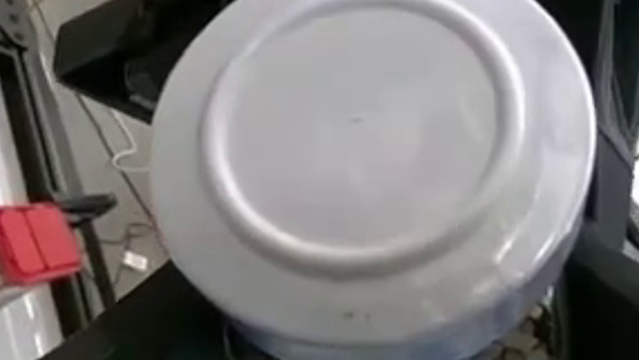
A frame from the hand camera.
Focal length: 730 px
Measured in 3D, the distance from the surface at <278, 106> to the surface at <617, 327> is 1.8in.
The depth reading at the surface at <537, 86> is 3.1in.
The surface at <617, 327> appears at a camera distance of 3.2in.
